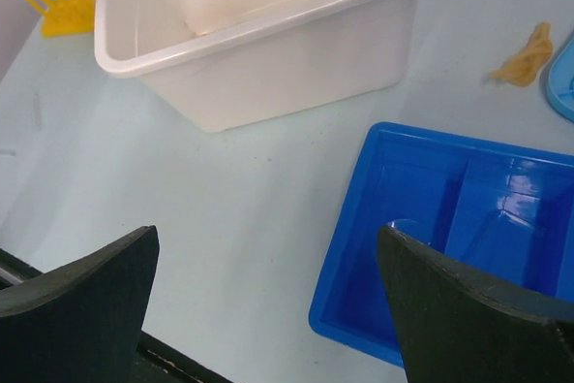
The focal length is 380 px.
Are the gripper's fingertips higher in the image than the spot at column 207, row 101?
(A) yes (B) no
B
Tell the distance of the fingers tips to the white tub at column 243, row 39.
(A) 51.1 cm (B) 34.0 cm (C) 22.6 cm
C
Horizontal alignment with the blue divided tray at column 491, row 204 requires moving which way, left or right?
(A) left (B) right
B
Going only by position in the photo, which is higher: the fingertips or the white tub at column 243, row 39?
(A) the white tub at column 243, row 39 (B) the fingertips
A
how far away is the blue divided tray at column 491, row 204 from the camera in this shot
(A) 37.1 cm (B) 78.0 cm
A
